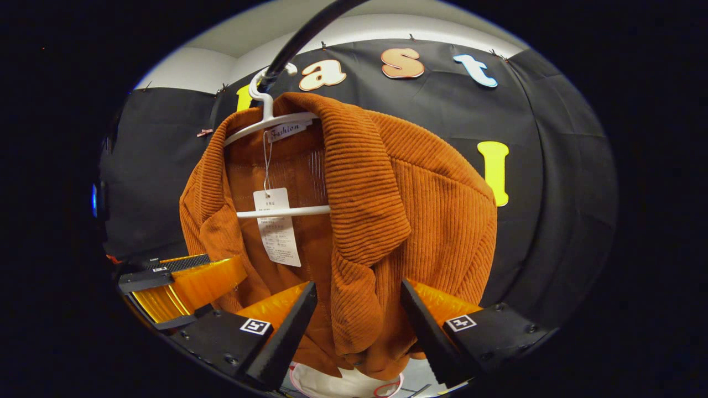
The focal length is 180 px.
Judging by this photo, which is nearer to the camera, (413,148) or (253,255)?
(413,148)

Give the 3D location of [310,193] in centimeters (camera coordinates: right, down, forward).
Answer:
(-4.0, -1.0, 15.3)

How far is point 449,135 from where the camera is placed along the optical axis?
55.6cm

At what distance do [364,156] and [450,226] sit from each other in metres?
0.085

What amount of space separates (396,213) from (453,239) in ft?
0.165

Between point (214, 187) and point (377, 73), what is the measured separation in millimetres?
829

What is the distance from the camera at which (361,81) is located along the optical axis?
604mm

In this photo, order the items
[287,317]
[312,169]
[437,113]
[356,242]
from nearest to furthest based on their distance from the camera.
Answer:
[287,317] → [356,242] → [312,169] → [437,113]

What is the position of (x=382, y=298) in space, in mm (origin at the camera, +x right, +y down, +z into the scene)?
(22, 88, 125)

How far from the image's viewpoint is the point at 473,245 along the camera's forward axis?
0.107 metres

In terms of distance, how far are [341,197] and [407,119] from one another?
64.1cm

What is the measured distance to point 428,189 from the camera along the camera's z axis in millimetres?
122

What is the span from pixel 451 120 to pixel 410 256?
0.681m

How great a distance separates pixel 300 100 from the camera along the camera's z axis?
111mm

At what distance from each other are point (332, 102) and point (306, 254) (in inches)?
6.11

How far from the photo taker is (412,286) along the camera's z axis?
4.33 inches

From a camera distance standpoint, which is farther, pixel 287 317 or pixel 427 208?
pixel 427 208

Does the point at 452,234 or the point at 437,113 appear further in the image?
the point at 437,113

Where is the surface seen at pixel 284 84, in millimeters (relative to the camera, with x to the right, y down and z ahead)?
(-369, -705, 663)

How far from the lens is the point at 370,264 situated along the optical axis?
0.116 m

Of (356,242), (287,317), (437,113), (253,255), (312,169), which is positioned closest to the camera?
(287,317)

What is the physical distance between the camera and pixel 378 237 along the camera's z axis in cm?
11.4

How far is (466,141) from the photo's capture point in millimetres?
542
